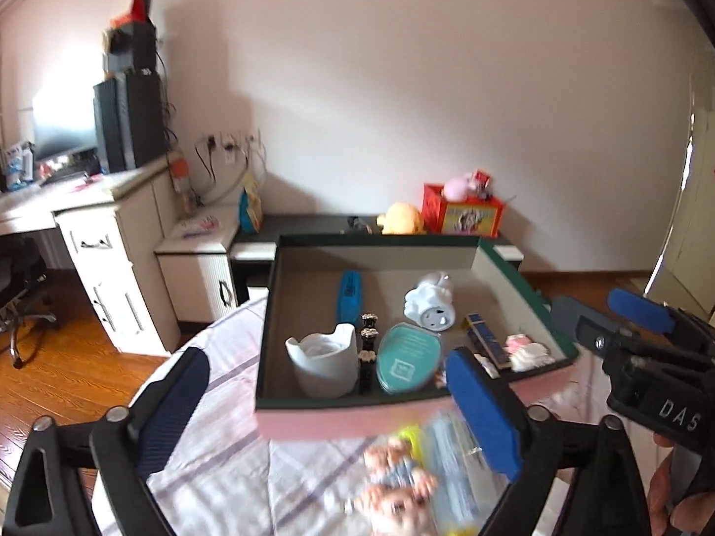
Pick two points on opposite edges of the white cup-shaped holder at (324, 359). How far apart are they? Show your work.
Physical size ~ 5.0 cm
Edge pixels: (294, 373), (357, 355)
Apparent size = sqrt((357 - 294)**2 + (373 - 355)**2) = 66 px
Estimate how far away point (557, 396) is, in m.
0.21
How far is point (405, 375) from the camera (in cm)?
21.9
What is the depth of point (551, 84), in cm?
101.7
